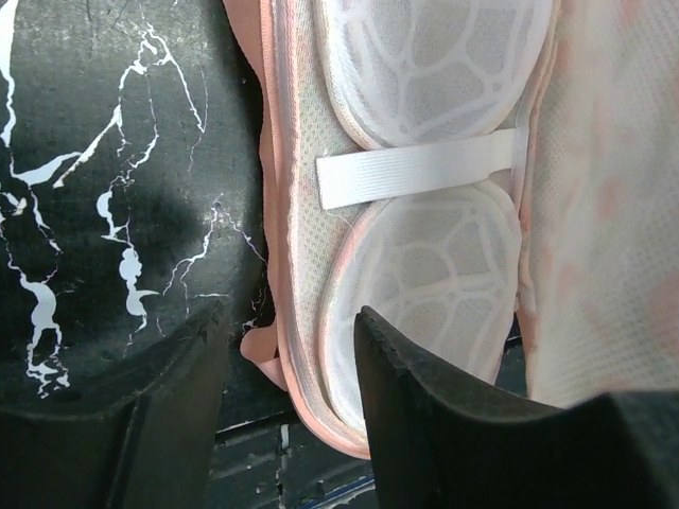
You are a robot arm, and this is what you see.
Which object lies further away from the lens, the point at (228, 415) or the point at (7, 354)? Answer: the point at (228, 415)
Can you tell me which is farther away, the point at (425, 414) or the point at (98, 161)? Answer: the point at (98, 161)
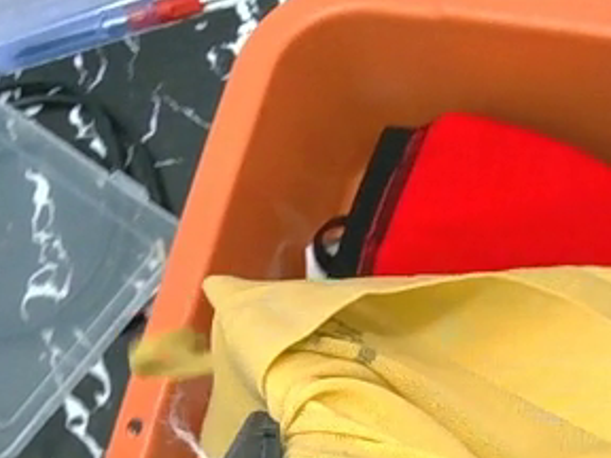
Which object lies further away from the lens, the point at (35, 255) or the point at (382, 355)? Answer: the point at (35, 255)
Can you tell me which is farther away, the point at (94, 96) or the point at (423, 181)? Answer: the point at (94, 96)
